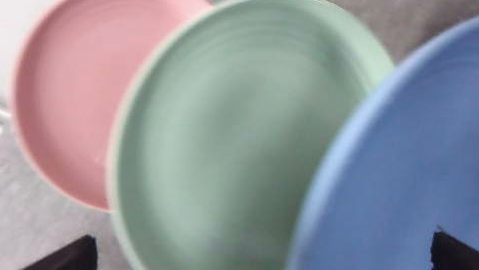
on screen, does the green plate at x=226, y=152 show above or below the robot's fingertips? The green plate at x=226, y=152 appears above the robot's fingertips in the picture.
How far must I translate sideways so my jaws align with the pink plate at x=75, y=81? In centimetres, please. Estimate: 15.9 cm left.
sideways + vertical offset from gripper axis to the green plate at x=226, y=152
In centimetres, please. Shift 2.3 cm left and 3.5 cm down.
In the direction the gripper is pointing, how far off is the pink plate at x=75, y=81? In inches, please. Around 10.7 in to go.
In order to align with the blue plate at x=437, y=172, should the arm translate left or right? Right for the blue plate at x=437, y=172.
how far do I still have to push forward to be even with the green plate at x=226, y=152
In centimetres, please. About 14.9 cm.
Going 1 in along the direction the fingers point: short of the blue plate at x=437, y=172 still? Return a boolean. true
